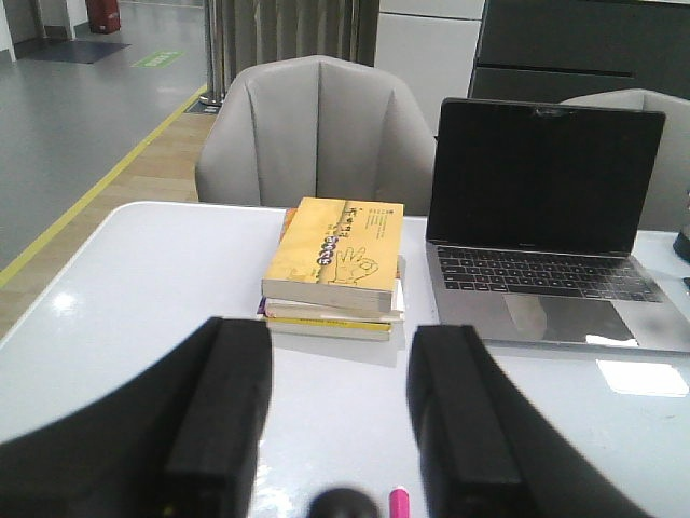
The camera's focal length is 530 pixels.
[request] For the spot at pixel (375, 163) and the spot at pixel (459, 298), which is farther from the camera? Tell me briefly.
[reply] Looks like the spot at pixel (375, 163).
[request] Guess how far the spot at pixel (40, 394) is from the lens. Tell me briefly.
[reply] Close to 19.9 inches.
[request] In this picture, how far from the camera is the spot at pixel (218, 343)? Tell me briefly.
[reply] It's 4.2 inches away.
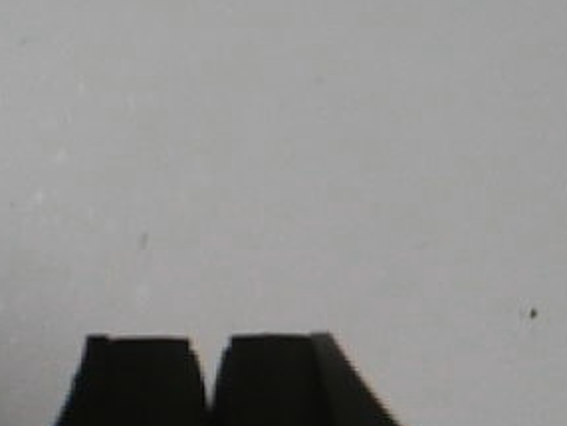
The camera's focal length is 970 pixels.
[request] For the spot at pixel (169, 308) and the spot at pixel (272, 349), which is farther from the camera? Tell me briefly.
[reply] Looks like the spot at pixel (169, 308).
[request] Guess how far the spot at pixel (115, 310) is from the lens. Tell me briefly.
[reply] Close to 13.7 inches.
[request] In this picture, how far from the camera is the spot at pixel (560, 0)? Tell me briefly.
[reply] It's 18.0 inches away.
